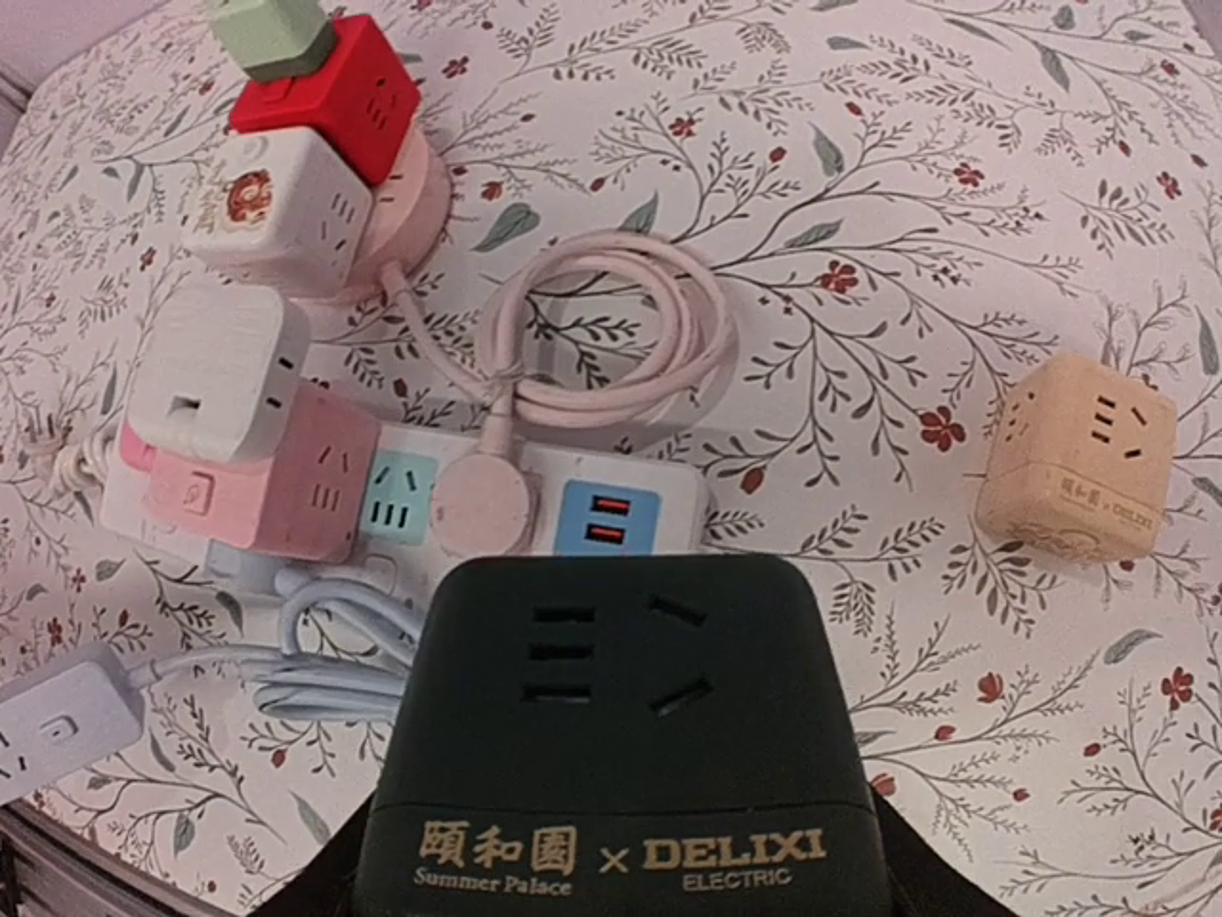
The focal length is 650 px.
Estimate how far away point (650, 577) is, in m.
0.09
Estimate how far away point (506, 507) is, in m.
0.22
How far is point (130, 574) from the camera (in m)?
0.29
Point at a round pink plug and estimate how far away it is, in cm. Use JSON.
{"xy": [489, 507], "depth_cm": 21.6}
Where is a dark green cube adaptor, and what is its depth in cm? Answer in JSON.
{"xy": [621, 726], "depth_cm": 6.7}
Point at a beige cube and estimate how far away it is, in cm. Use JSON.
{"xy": [1075, 465], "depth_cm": 17.3}
